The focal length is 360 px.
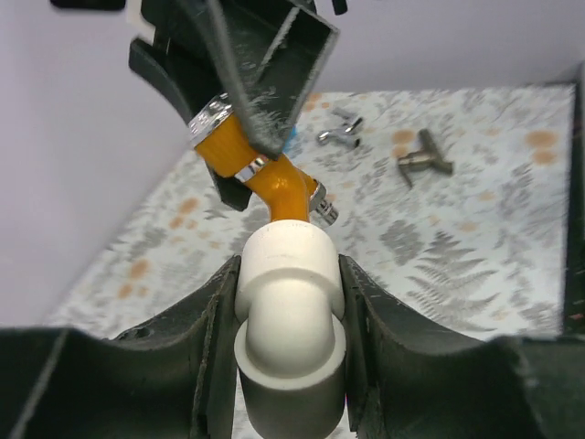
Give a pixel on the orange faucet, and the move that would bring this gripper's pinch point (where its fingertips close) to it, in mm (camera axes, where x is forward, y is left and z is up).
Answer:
(274,178), offset (5, 8, 38)

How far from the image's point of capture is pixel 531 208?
45.6 centimetres

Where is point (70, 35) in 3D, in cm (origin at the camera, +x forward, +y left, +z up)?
(58.4, 37.5, 30.6)

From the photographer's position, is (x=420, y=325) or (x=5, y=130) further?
(x=5, y=130)

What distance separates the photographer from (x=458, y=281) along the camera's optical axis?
42.5 centimetres

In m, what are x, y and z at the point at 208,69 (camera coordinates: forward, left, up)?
(0.219, 0.055, 0.093)

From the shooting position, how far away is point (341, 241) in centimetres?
51.6

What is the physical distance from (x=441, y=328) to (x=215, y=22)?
152 mm

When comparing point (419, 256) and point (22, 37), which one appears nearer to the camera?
point (419, 256)

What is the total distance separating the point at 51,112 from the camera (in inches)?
22.60

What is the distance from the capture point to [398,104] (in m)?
0.68

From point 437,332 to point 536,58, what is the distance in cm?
74.2

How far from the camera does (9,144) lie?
0.53 meters

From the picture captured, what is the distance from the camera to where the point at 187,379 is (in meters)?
0.07

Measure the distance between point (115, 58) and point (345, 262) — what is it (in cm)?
69.9

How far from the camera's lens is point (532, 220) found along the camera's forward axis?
44.5 cm

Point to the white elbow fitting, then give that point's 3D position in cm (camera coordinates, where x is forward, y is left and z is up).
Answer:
[288,265], at (11.1, 0.3, -1.4)

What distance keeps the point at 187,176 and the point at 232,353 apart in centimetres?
67.4

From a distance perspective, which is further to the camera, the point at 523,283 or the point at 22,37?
the point at 22,37
